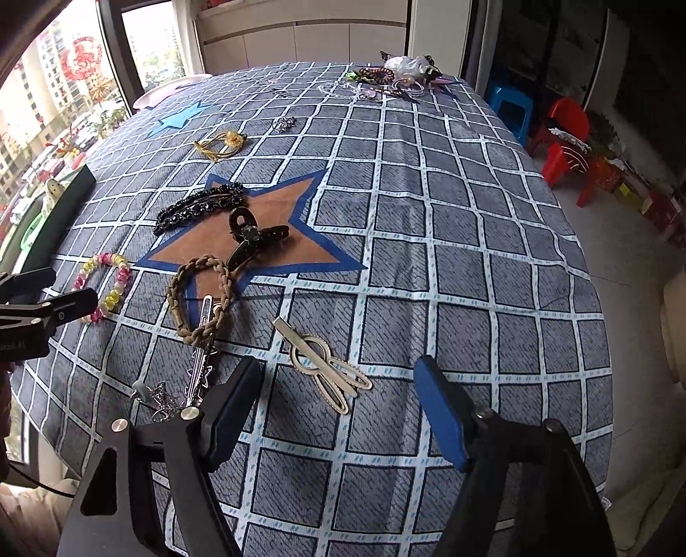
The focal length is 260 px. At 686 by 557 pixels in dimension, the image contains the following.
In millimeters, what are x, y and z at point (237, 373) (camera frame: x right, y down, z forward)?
(-38, 31, 94)

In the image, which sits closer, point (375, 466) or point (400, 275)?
point (375, 466)

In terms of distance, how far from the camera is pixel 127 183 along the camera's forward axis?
21.8 centimetres

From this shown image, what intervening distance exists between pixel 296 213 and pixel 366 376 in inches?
4.53

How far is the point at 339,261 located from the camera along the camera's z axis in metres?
0.152

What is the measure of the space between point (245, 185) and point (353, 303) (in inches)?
5.29

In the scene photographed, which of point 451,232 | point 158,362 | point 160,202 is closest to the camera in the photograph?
point 158,362

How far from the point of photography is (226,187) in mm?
180

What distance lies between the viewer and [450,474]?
9.5cm

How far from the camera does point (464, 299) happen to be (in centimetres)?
13.7

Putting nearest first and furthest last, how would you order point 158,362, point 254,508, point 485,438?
point 485,438
point 254,508
point 158,362

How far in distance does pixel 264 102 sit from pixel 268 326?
33.1 centimetres

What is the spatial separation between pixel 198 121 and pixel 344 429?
0.400 meters

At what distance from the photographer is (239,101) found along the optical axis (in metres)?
0.305

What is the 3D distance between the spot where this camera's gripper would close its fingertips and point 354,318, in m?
0.025

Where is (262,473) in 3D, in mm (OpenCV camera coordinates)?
(-35, 85, 99)

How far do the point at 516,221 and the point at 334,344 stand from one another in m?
0.172

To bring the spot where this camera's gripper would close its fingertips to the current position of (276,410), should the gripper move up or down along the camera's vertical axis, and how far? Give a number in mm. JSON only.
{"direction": "down", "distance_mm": 19}

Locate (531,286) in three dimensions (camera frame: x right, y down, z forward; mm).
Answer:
(130, -4, 141)

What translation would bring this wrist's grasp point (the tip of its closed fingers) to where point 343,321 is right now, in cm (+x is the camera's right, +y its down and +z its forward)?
(0.3, -2.2, 0.6)

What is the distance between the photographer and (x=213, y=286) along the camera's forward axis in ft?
0.481

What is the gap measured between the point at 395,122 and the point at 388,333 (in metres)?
0.242

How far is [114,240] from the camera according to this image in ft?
0.558

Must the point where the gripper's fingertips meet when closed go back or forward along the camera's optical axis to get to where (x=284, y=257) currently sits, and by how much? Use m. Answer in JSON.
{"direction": "forward", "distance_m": 0.025}

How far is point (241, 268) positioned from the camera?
0.152m

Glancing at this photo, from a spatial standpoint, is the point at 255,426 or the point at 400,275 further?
the point at 400,275

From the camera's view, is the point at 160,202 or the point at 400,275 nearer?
the point at 400,275
